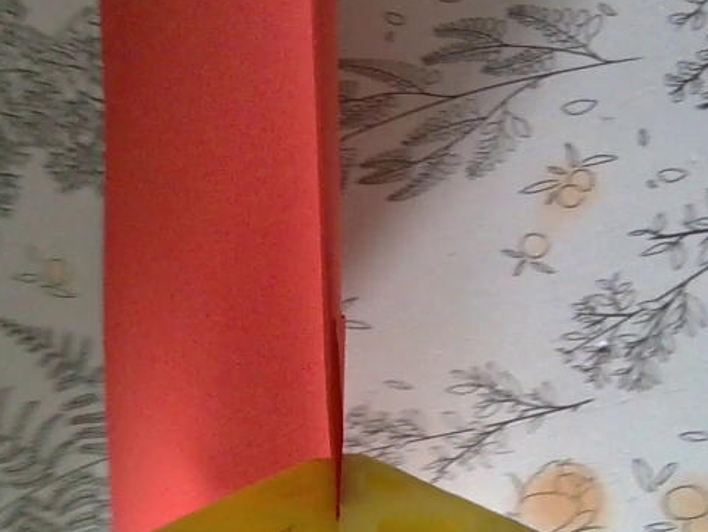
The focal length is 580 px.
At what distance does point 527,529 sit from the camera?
68mm

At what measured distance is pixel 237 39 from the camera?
0.439ft

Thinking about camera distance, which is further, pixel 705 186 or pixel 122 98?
pixel 122 98

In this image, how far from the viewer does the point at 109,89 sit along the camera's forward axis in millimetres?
142

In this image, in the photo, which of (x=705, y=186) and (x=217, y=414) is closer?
(x=705, y=186)

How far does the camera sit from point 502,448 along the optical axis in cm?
13.1

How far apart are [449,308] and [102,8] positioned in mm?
113

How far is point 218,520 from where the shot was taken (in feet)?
0.231

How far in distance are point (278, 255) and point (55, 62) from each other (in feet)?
0.257

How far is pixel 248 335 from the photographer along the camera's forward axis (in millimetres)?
139

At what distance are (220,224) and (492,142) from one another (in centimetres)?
6.6

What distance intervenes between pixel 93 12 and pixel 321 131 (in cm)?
6.8

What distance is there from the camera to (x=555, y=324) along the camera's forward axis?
0.419 feet

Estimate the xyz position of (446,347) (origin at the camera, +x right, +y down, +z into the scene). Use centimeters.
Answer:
(2.1, 1.9, 13.2)

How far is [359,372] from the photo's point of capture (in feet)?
0.446

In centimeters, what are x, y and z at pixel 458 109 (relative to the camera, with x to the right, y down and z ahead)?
(2.3, -3.4, 12.9)

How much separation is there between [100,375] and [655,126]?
145 mm

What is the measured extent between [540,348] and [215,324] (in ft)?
0.252

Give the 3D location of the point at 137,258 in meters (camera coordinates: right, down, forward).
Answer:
(-0.055, -0.002, 0.144)

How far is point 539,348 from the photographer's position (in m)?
0.129
